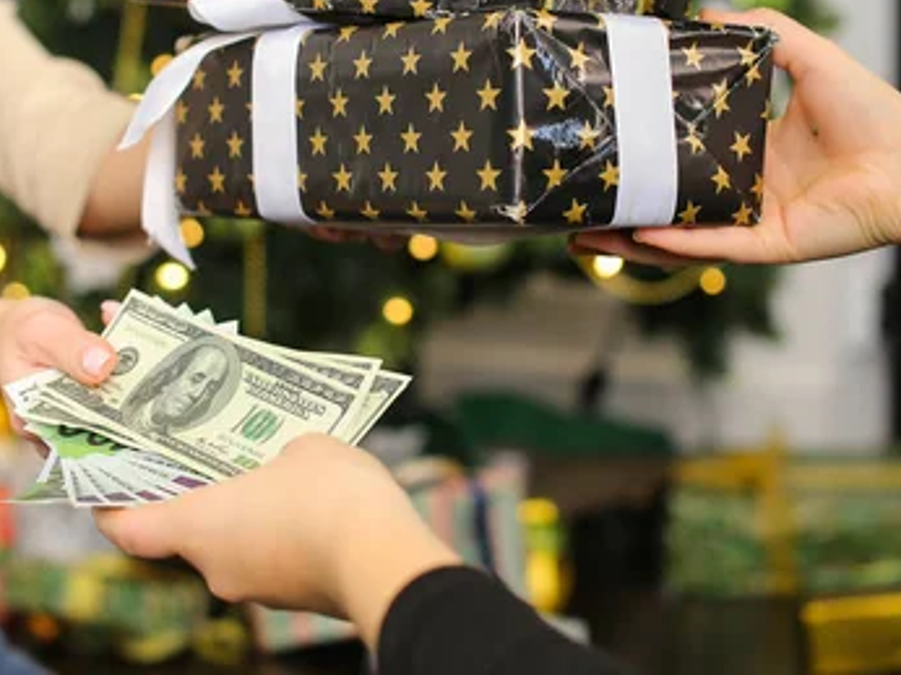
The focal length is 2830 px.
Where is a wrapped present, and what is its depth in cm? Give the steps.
Position in the image: (459, 126)
Edges: (126, 136), (766, 115)
Span in pixels = √((766 - 126)² + (136 - 115)²) = 640 px
True span ≈ 31.1 cm
Depth = focal length · true span / span in pixels = 2830 · 31.1 / 640 = 137.5 cm
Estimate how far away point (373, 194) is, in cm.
139.8
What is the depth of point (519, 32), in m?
1.332
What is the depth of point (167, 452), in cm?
131.7
